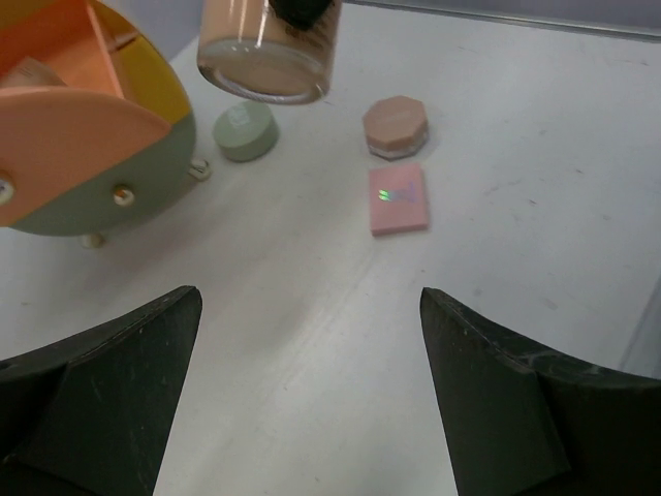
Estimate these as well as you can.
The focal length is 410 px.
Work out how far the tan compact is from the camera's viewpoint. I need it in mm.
408 millimeters
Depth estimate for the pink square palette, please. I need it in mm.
388 millimeters
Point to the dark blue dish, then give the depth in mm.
Not found
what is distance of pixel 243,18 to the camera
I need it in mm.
94 millimeters
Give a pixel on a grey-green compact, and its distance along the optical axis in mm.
246,129, 470 millimeters
